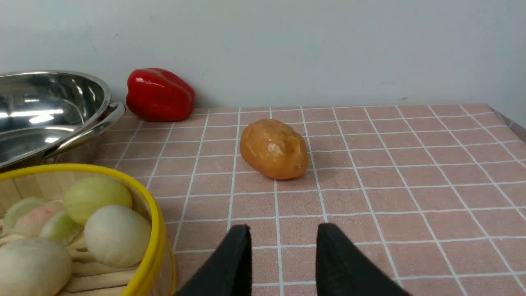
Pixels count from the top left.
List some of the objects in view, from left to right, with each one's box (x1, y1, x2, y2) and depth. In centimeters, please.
- stainless steel bowl: [0, 71, 125, 172]; 52.6 cm
- yellow rimmed basket: [0, 164, 176, 296]; 25.4 cm
- green round vegetable: [2, 197, 46, 235]; 34.9 cm
- green round vegetable: [39, 211, 82, 245]; 32.3 cm
- green round vegetable: [63, 176, 132, 226]; 31.8 cm
- red bell pepper: [126, 68, 195, 122]; 52.4 cm
- brown potato: [240, 119, 308, 180]; 39.1 cm

